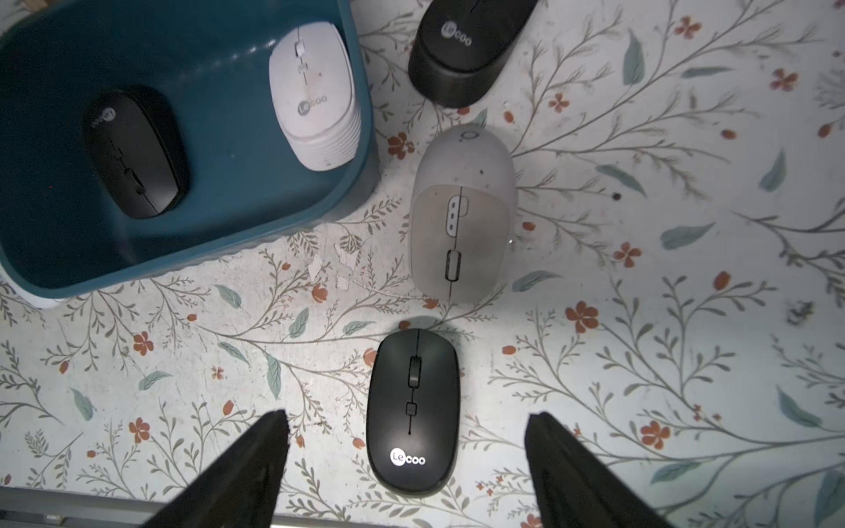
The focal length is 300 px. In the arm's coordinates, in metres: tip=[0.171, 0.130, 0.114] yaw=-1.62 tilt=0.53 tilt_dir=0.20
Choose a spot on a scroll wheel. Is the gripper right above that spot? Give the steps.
Scroll wheel: pixel (415, 360)
Going straight down, the gripper lands at: (434, 352)
Error right in the image: about -0.012 m
Error up in the image: about -0.004 m
Image right, in the arm's axes = (cos(yaw), sin(yaw)) = (cos(-1.62), sin(-1.62)) = (-0.049, -0.999)
Image up, in the arm's axes = (-sin(yaw), cos(yaw)) = (0.999, -0.049)
Move = error right * image right + error up * image up = -0.012 * (-0.049, -0.999) + (-0.004) * (0.999, -0.049) = (-0.003, 0.012) m
Goal = tip + move = (0.171, 0.130) + (-0.003, 0.012) = (0.168, 0.142) m
Length of the move = sqrt((-0.003)^2 + 0.012^2) = 0.012 m
Lined up (within 0.02 m)? 0.012 < 0.02, so yes
